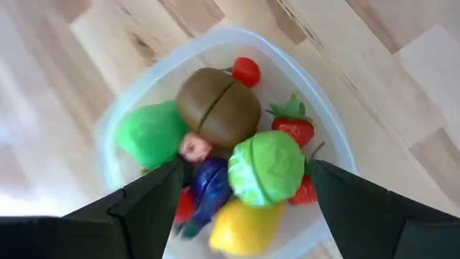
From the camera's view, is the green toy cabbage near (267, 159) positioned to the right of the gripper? yes
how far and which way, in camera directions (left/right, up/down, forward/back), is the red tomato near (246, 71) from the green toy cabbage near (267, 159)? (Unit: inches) 0.4 in to the left; 2.5 in up; 1.5 in forward
